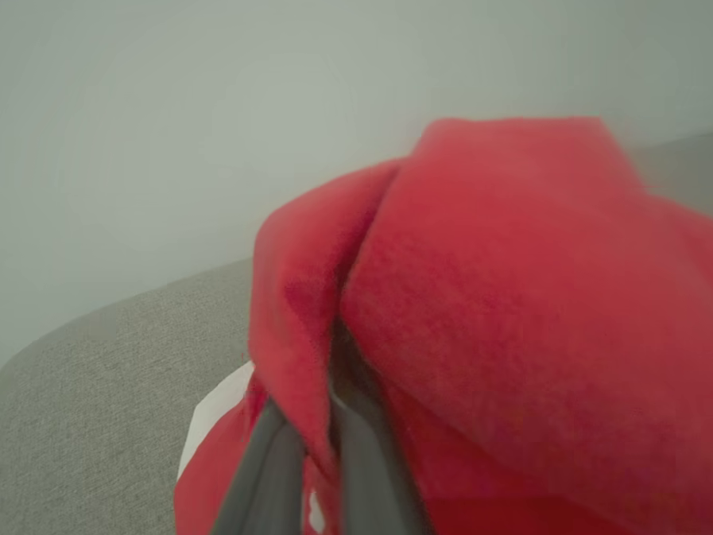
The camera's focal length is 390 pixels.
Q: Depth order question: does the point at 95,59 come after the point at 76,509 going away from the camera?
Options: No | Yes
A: Yes
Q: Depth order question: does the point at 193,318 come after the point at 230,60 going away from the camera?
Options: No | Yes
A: No
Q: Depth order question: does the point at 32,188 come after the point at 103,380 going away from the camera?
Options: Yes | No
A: Yes
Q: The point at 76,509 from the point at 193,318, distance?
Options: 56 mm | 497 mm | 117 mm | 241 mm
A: 117 mm
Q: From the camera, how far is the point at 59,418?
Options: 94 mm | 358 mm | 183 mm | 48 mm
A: 183 mm
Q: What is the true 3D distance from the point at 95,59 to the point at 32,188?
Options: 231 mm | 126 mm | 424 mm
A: 126 mm
